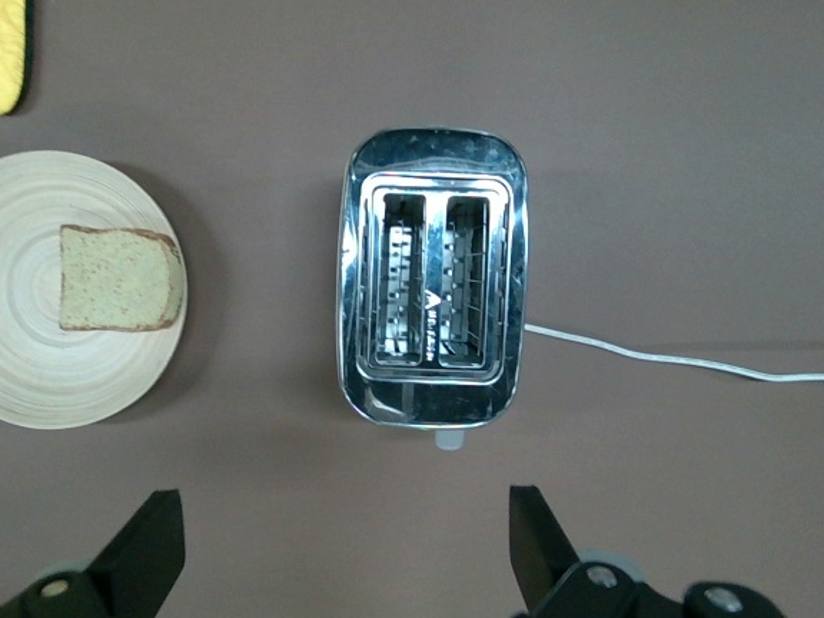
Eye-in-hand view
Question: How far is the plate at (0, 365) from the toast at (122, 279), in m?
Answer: 0.180 metres

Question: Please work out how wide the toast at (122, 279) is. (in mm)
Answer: 138 millimetres

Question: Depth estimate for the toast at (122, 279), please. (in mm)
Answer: 586 millimetres

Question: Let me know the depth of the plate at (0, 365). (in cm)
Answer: 61.4 centimetres

